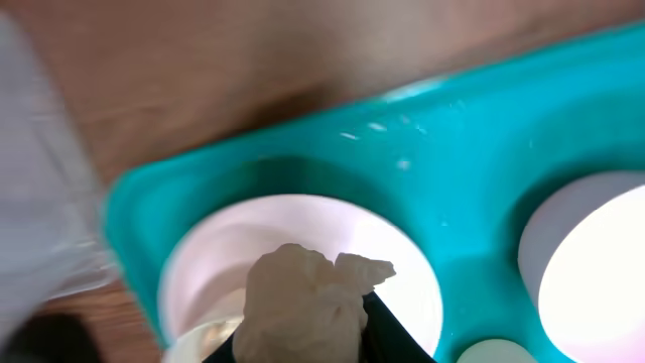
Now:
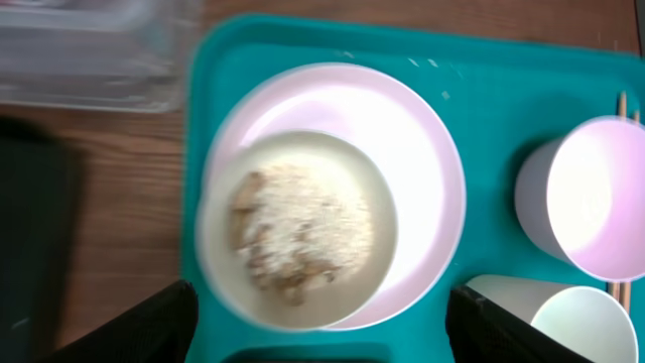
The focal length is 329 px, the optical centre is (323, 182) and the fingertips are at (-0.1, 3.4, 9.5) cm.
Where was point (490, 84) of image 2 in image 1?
[469, 125]
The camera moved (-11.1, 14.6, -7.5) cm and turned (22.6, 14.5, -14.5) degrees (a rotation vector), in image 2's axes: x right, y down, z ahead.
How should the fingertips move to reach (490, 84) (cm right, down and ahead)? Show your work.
In image 1: (469, 125)
Lens distortion: small
With the camera's turn undone = (469, 125) rotated by (-22.6, -14.5, 14.5) degrees = (373, 282)
Disparity in y = 282 - 84 = 198 px
Pixels from centre = 282 - 182 = 100 px
Depth = (focal length × move down - pixels from centre × move ahead) / disparity = (329 × 14.6 - 100 × (-7.5)) / 198 = (4803.4 - (-750)) / 198 = 5553.4 / 198 = 28.0 cm
Right of the camera ≈ 14.4 cm
Down from the camera ≈ -8.5 cm
From the fingertips = (right, down, depth) - fingertips = (14.4, -8.5, 28.0) - (-0.1, 3.4, 9.5) = (14.5, -11.9, 18.5) cm
If I closed now, would that point be between the fingertips? no
